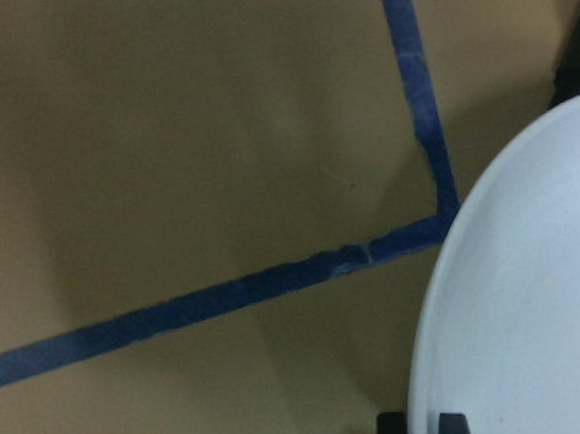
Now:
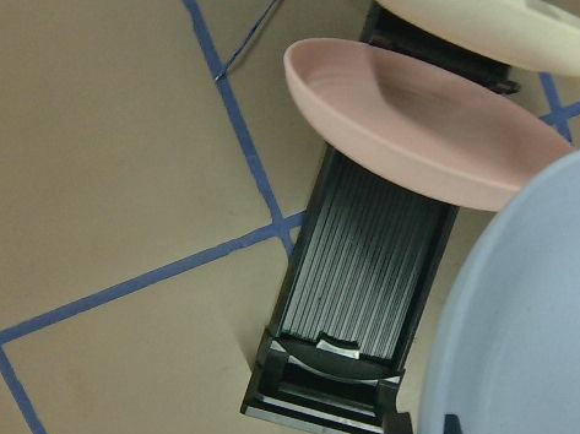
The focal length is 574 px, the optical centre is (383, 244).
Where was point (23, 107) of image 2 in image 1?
out of view
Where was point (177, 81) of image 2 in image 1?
out of view
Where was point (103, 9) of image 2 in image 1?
out of view
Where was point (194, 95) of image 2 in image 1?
out of view
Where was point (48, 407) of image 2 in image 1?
out of view
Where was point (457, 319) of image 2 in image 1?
moved
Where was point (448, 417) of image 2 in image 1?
on the gripper
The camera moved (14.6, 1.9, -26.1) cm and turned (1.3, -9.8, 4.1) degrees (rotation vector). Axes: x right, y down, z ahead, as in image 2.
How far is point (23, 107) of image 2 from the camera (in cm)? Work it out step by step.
Same point in image 1: out of view, so can't triangulate
Depth ≈ 42.9 cm
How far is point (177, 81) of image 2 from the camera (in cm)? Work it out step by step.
Same point in image 1: out of view, so can't triangulate
Depth ≈ 43.5 cm
